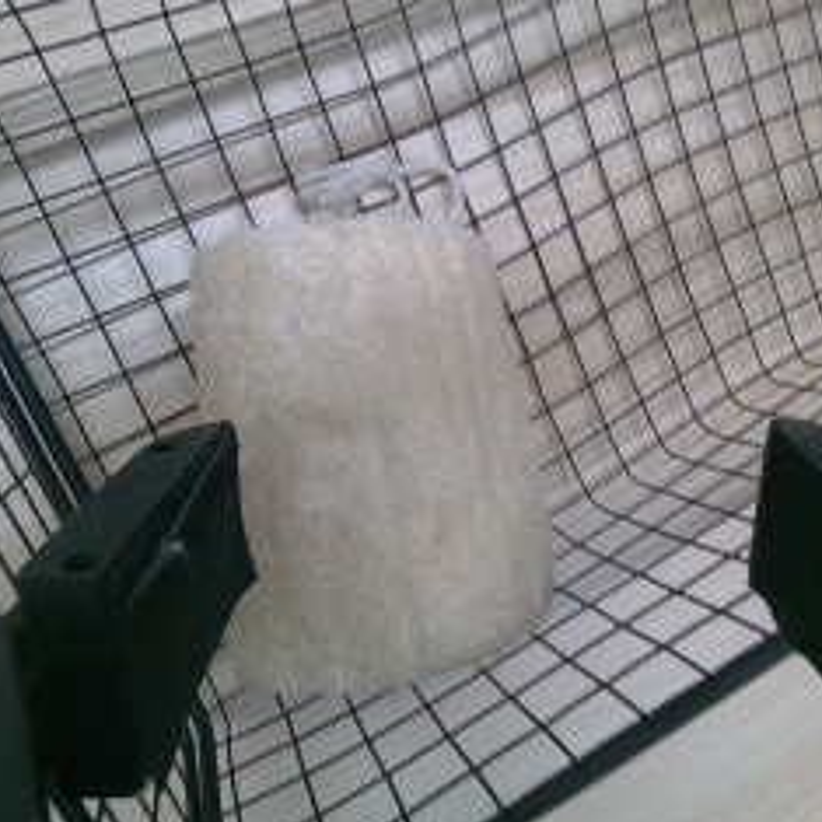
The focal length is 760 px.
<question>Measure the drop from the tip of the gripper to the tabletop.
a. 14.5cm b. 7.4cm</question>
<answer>b</answer>
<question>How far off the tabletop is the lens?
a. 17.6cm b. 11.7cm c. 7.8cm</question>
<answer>a</answer>
